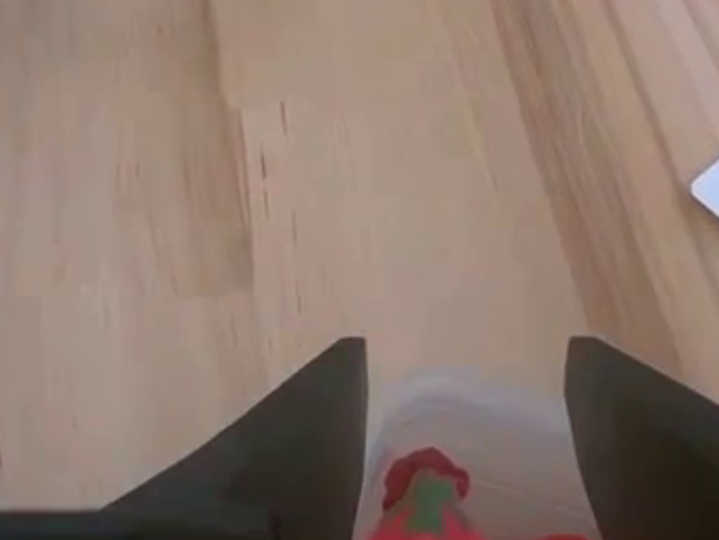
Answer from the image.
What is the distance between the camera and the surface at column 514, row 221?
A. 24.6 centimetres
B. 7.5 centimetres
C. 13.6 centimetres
A
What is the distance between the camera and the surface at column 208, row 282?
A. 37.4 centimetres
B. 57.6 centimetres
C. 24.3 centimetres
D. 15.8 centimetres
C
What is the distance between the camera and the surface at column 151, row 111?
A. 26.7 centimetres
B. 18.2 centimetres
A
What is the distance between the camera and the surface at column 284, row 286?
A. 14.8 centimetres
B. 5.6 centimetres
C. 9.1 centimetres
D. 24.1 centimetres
D
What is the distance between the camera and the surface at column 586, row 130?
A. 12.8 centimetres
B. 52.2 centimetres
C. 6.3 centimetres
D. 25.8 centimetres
D
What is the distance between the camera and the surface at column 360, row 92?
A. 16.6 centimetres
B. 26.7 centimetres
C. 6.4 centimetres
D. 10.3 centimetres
B
